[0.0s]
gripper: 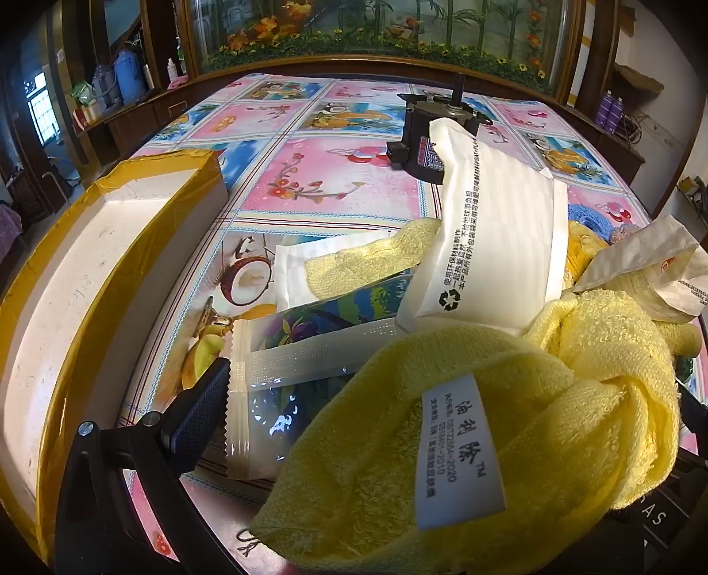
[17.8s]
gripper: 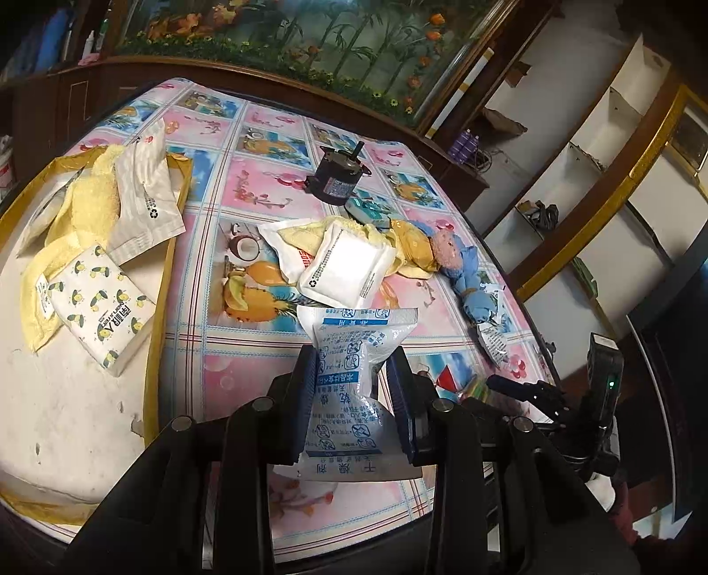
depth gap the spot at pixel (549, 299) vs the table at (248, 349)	97.0 cm
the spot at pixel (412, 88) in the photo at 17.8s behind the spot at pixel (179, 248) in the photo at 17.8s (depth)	98.0 cm
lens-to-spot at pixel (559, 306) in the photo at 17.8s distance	109.7 cm
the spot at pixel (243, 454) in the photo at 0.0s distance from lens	8.3 cm
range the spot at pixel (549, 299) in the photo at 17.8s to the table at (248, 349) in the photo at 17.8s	146.5 cm
